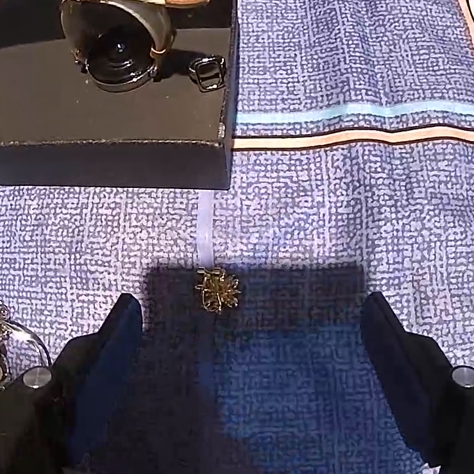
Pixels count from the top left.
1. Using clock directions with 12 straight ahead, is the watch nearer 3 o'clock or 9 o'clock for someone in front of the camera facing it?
3 o'clock
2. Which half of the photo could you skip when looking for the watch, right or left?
right
